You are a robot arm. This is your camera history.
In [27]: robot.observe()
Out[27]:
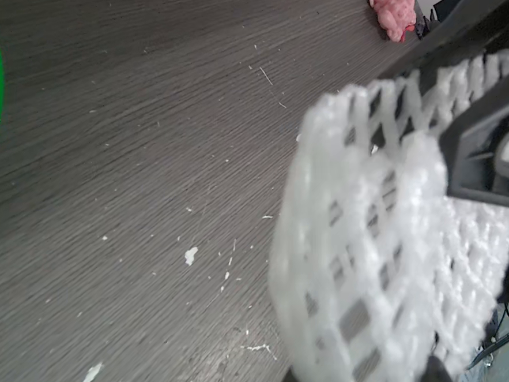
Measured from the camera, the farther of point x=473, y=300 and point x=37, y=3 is point x=37, y=3.
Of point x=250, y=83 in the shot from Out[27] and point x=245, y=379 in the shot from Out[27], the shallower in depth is point x=245, y=379 in the shot from Out[27].
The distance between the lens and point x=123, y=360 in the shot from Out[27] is 23.6 cm.
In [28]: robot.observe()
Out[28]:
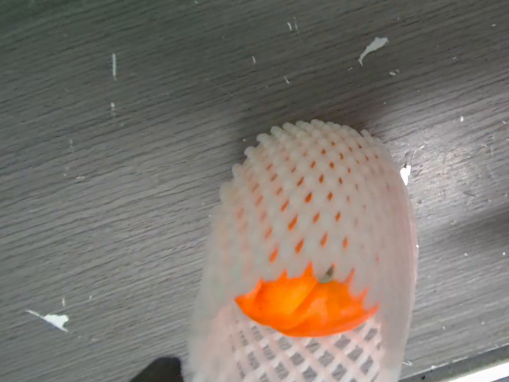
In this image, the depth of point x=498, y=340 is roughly 20.2 cm.
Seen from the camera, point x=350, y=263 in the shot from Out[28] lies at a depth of 11.3 cm.
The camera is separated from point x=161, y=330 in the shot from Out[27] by 24.9 cm.
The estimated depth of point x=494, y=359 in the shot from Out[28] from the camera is 20.6 cm.
